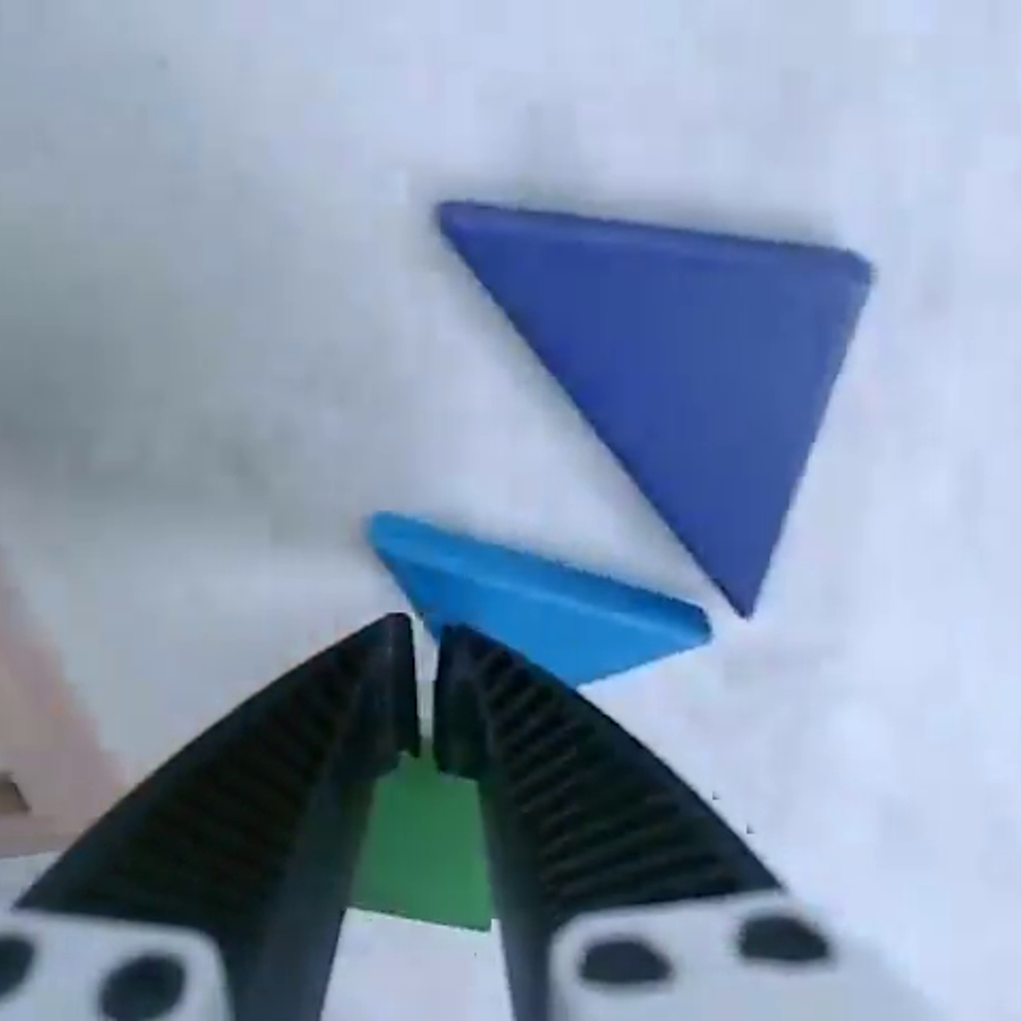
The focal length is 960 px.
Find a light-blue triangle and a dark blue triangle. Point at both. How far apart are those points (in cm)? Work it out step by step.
Light-blue triangle: at (575, 622), depth ~ 12.9 cm
Dark blue triangle: at (698, 345), depth ~ 10.5 cm
Difference across the image ~ 3.5 cm
Depth difference = 12.9 - 10.5 = 2.4 cm
Straight-line distance = sqrt(difference across the image**2 + depth difference**2) = sqrt(3.5**2 + 2.4**2) = 4.2 cm
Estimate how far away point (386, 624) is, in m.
0.121
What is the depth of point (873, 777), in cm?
14.6
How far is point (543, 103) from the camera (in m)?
0.099
